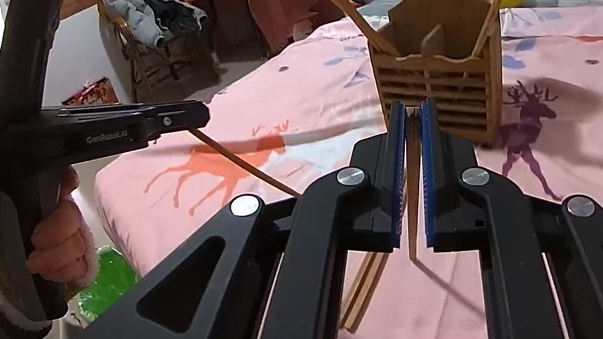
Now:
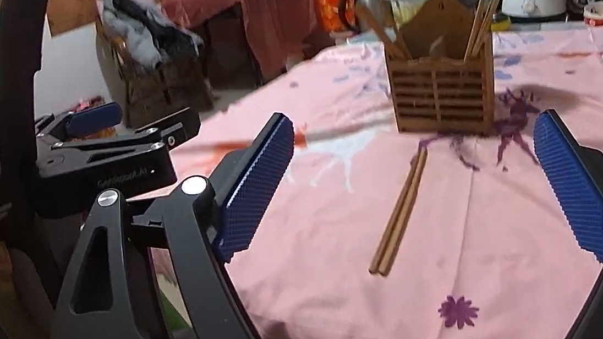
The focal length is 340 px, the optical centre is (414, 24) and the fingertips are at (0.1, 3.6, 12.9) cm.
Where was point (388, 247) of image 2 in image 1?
[359, 296]
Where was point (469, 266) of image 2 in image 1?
[450, 329]
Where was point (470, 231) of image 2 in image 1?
[458, 282]
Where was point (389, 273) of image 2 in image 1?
[356, 330]
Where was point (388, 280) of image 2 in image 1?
out of view
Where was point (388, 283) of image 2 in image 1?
out of view
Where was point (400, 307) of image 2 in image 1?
out of view
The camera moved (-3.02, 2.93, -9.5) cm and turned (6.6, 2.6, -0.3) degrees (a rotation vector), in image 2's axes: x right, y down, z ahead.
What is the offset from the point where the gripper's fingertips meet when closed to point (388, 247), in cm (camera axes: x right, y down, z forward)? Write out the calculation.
Match in image 1: (359, 296)
Lens distortion: too large to triangulate
Estimated depth: about 27.4 cm
Right of the camera: about -2.5 cm
Down from the camera: about 21.5 cm
Offset = (right, down, depth) - fingertips = (-2.5, 21.5, 27.4) - (0.1, 3.6, 12.9) = (-2.6, 17.9, 14.5) cm
Between the fingers? no
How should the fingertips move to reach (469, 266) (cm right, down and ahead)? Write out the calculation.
Match in image 1: (450, 329)
Lens distortion: too large to triangulate
Estimated depth: about 23.9 cm
Right of the camera: about 4.9 cm
Down from the camera: about 21.2 cm
Offset = (right, down, depth) - fingertips = (4.9, 21.2, 23.9) - (0.1, 3.6, 12.9) = (4.8, 17.6, 11.0) cm
Between the fingers? no
